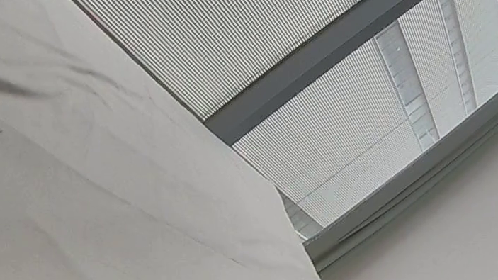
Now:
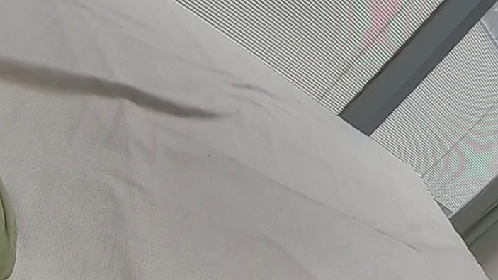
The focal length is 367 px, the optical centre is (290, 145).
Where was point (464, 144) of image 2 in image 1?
[329, 168]
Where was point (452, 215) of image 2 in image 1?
[309, 237]
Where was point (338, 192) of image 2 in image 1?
[158, 194]
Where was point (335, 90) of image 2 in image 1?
[206, 94]
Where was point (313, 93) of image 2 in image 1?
[180, 93]
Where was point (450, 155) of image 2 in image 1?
[314, 176]
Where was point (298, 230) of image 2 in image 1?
[83, 224]
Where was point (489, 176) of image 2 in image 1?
[353, 201]
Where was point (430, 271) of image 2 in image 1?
out of view
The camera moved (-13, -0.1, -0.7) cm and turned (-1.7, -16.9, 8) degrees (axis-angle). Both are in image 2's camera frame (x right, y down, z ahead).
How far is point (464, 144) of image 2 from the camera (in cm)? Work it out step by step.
Match in image 1: (329, 168)
Lens distortion: too large to triangulate
Depth by eye ≈ 173.2 cm
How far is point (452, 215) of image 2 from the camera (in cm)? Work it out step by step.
Match in image 1: (309, 237)
Lens distortion: too large to triangulate
Depth by eye ≈ 196.3 cm
